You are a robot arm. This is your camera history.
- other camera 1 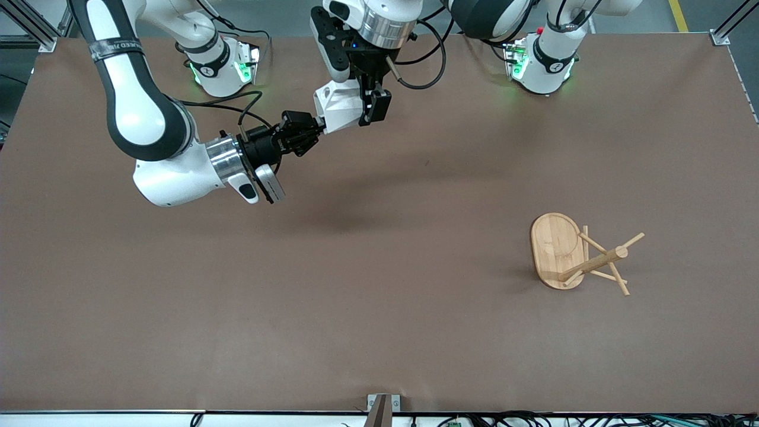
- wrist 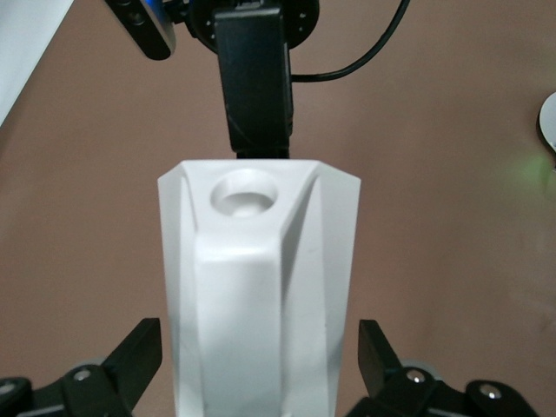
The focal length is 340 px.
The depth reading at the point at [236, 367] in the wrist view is 12.7 centimeters.
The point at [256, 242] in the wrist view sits 11.7 centimeters from the camera.
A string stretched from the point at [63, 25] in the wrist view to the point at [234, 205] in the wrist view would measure 74.0 centimeters.
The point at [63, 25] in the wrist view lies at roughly 64.8 centimeters from the camera.
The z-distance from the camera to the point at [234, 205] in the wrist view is 14.1 centimeters.
